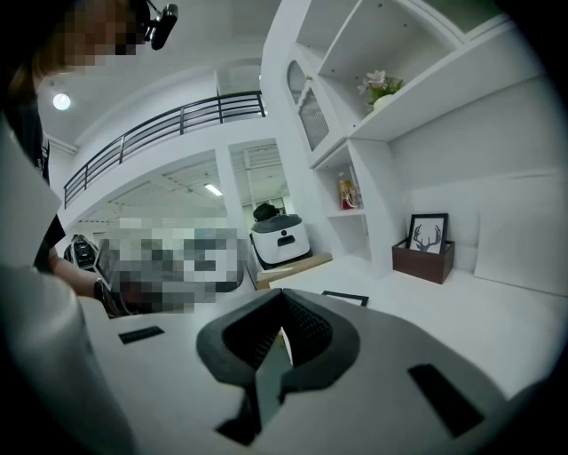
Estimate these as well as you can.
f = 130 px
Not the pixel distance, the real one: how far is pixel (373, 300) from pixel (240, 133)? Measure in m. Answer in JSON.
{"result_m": 2.52}
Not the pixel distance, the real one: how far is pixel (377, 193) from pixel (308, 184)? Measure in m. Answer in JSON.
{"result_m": 0.97}
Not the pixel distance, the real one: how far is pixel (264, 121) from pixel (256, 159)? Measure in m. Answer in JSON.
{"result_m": 1.12}
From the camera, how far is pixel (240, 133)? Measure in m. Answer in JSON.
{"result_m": 1.89}
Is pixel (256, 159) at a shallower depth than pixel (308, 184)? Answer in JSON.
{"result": false}
